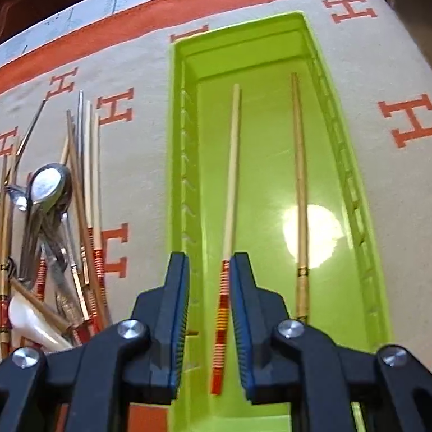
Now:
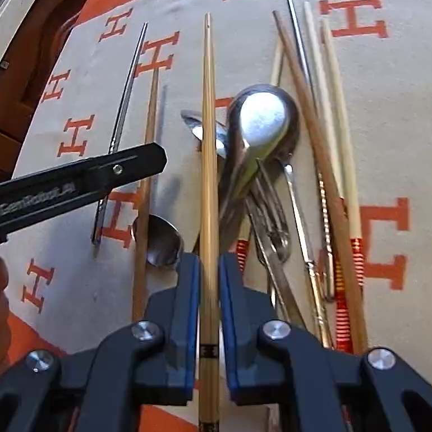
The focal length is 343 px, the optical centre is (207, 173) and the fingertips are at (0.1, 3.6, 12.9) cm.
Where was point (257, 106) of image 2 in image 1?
[42, 178]
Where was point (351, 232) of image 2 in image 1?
[94, 246]
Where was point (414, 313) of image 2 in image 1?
[133, 290]
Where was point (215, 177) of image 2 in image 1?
[25, 224]
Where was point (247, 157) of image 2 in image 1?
[37, 210]
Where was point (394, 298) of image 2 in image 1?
[121, 283]
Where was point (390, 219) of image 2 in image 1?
[117, 237]
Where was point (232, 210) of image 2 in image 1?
[35, 243]
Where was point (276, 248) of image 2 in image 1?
[58, 262]
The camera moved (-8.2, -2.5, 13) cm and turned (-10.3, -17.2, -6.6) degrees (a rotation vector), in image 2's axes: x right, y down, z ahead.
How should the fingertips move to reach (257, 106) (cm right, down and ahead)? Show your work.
In image 1: (42, 178)
Lens distortion: too large to triangulate
Estimated depth ≈ 19.0 cm
Right of the camera = (x - centre x) * depth / focal length = (257 - 207) * 19.0 / 343 = 2.8 cm
Down from the camera = (y - centre y) * depth / focal length = (106 - 173) * 19.0 / 343 = -3.7 cm
From the fingertips = (right, down, depth) - fingertips = (2.8, -3.7, 19.0) - (0.1, 3.6, 12.9) = (2.7, -7.3, 6.1) cm
Between the fingers? no
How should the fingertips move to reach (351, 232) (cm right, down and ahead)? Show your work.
In image 1: (94, 246)
Lens distortion: too large to triangulate
Estimated depth ≈ 15.7 cm
Right of the camera ≈ 7.1 cm
Down from the camera ≈ 2.9 cm
From the fingertips = (right, down, depth) - fingertips = (7.1, 2.9, 15.7) - (0.1, 3.6, 12.9) = (7.0, -0.7, 2.8) cm
Between the fingers? no
